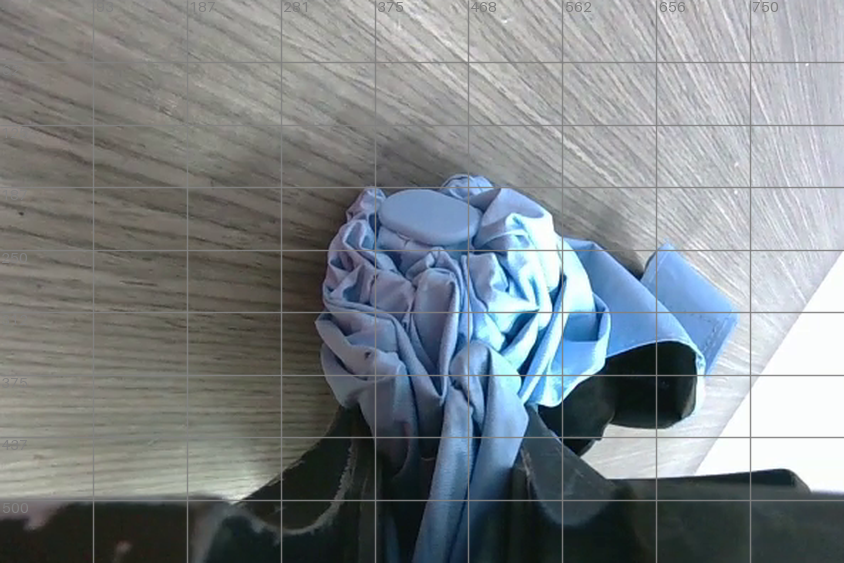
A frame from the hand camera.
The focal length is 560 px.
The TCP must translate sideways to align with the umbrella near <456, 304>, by 0.3cm right.
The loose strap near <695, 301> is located 13.3cm from the end effector's fingertips.
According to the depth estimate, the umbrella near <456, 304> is 10.5cm from the camera.
